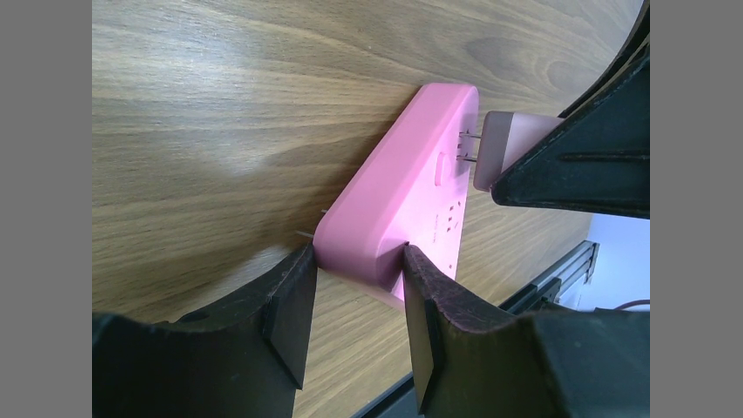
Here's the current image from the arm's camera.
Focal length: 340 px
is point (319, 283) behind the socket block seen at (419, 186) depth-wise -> Yes.
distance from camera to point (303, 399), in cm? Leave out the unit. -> 19.6
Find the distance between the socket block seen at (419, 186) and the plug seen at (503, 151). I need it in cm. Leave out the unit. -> 4.9
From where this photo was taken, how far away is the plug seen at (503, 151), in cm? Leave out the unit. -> 16.5
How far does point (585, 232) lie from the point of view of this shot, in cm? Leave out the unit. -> 64.1
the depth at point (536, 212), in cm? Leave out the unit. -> 41.5
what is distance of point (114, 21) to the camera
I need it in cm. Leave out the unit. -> 10.1
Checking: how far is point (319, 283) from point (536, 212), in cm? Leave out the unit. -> 32.6
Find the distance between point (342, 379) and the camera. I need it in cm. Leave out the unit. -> 21.7
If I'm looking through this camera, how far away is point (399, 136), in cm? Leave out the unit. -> 16.8
